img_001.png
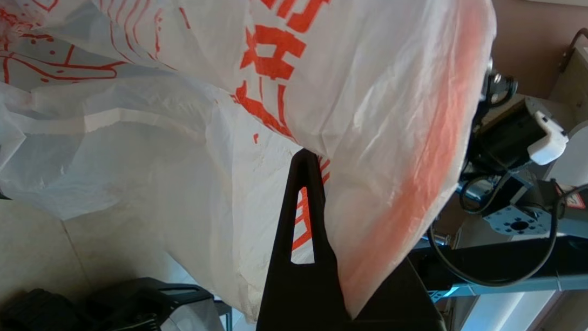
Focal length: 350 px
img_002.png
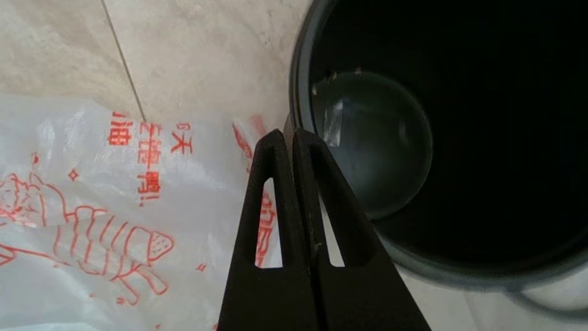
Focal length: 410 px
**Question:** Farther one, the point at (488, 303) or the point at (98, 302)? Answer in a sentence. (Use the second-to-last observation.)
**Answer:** I think the point at (488, 303).

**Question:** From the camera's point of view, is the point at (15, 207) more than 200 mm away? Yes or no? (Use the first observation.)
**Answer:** yes

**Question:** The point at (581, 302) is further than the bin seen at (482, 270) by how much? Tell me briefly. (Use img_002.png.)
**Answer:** About 327 mm.

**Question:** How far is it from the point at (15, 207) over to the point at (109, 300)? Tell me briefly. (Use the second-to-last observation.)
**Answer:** 209 mm

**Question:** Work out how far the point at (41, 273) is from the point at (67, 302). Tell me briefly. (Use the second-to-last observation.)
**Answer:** approx 109 mm

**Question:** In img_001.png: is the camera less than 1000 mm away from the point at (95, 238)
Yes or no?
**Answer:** yes

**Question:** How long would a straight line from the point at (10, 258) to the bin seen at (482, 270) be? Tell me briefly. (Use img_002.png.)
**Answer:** Around 434 mm, point to point.

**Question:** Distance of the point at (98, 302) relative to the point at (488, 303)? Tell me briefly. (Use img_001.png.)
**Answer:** Around 752 mm, point to point.

